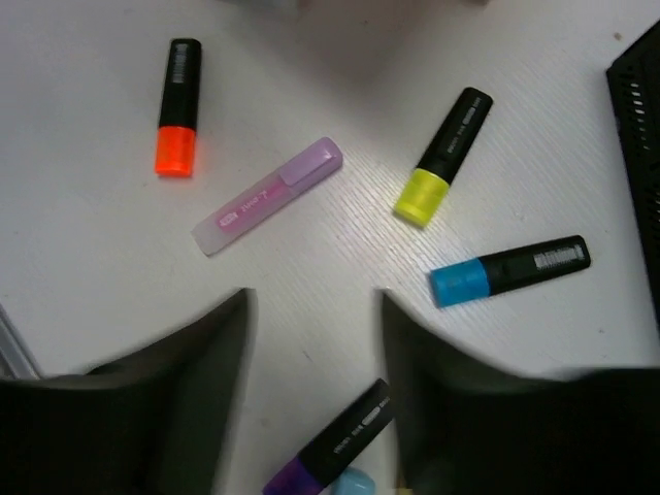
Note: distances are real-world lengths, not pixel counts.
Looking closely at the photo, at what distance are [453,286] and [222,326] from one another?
0.636 feet

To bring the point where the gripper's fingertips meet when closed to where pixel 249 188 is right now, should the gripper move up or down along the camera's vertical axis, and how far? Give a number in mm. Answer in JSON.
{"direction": "up", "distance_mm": 64}

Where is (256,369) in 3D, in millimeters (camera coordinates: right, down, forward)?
(-51, 80, 277)

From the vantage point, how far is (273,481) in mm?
256

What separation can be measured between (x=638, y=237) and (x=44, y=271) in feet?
1.393

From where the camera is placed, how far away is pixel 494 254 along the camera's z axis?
271 millimetres

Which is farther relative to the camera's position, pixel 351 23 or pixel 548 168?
pixel 351 23

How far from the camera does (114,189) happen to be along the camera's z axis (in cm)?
29.9

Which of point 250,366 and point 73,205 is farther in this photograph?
point 73,205

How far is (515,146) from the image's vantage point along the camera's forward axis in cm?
28.9

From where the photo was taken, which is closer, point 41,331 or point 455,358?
point 455,358

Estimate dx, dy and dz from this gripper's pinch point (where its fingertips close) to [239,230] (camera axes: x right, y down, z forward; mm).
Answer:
(-57, -33, 132)

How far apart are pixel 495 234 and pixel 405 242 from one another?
6.3 centimetres

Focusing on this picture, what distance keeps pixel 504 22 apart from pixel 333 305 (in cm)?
24.9

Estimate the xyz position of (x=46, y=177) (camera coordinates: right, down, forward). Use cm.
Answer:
(-21.5, -5.7, 30.3)

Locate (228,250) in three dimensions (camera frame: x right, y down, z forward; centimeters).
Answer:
(-7.3, -0.3, 28.9)

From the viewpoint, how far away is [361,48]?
11.99 inches

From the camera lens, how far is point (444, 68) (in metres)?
0.300

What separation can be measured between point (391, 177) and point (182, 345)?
22.6 cm

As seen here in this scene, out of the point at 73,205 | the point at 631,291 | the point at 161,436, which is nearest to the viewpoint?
the point at 161,436

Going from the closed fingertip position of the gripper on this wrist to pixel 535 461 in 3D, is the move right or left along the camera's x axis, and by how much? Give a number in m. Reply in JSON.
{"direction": "right", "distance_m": 0.027}

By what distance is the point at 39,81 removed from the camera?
0.314 meters

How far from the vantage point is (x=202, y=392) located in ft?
0.286

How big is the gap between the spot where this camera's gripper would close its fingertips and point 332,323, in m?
0.133

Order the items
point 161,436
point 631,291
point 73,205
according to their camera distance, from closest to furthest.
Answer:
point 161,436 → point 631,291 → point 73,205

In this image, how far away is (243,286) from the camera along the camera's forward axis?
0.285 meters

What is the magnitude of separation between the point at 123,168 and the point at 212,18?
0.137m
